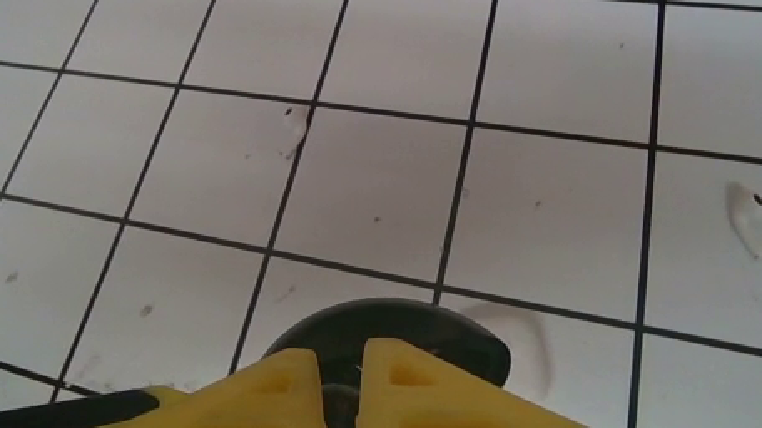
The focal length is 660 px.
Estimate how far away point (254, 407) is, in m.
0.072
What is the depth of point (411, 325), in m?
0.112
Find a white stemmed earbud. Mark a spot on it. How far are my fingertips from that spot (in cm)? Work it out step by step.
Where the fingertips would meet: pixel (341, 384), depth ≈ 9.3 cm
White stemmed earbud: pixel (746, 201), depth ≈ 33.8 cm
Forward = object depth - fingertip depth = 33.8 - 9.3 = 24.5 cm
Right of the fingertips ≈ 21.5 cm
Down from the fingertips ≈ -0.3 cm
Total distance = sqrt(forward^2 + right^2 + down^2) = sqrt(24.5^2 + 21.5^2 + (-0.3)^2) = 32.6 cm
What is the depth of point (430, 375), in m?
0.080
